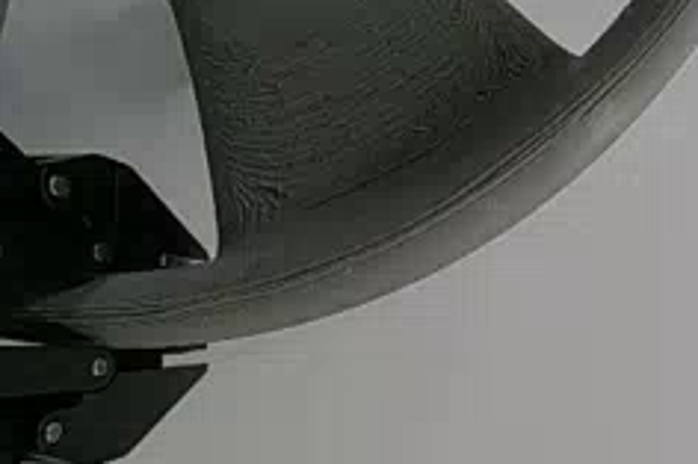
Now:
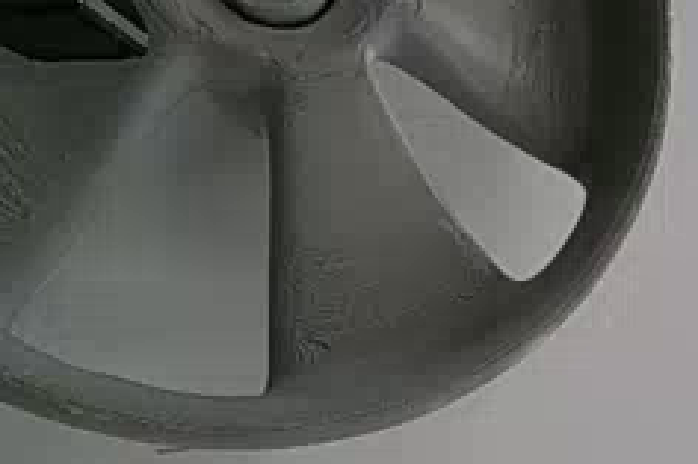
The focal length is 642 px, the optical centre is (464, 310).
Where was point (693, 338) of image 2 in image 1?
[691, 246]
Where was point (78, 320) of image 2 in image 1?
hidden
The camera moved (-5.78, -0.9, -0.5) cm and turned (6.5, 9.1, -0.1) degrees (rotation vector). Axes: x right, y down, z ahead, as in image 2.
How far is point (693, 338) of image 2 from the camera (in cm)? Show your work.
Match in image 1: (691, 246)
Lens distortion: small
With the camera's turn undone = (691, 246) rotated by (-6.5, -9.1, 0.1) degrees = (581, 321)
Shift in x = 581 - 693 = -112 px
Pixels from centre = 581 - 464 = 117 px
Depth = (focal length · move right - pixels from centre · move ahead) / shift = (642 · (-5.78) - 117 · (-0.5)) / (-112) = (-3710.76 - (-58.5)) / (-112) = -3652.26 / (-112) = 32.6 cm
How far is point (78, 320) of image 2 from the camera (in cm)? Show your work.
Match in image 1: hidden, so can't triangulate
Estimated depth ≈ 27.0 cm
